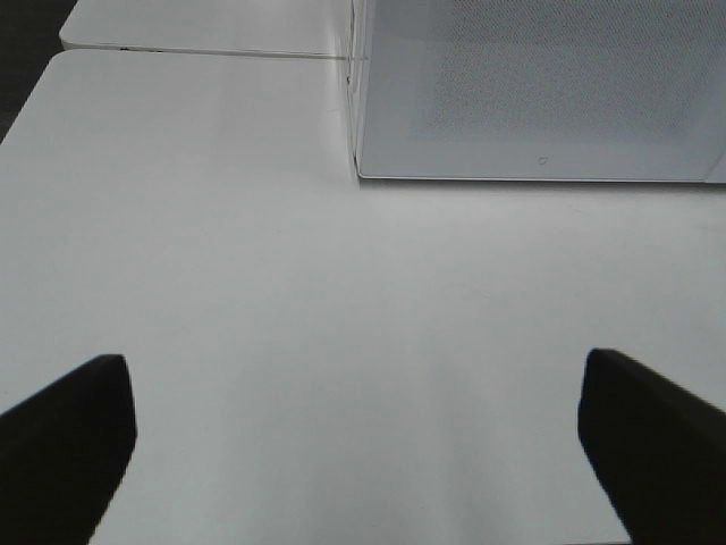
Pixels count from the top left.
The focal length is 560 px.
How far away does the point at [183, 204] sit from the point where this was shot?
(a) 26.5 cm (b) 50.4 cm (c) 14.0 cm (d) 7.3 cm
b
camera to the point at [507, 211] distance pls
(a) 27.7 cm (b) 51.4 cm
b
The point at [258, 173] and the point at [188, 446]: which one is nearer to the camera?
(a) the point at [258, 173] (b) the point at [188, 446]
b
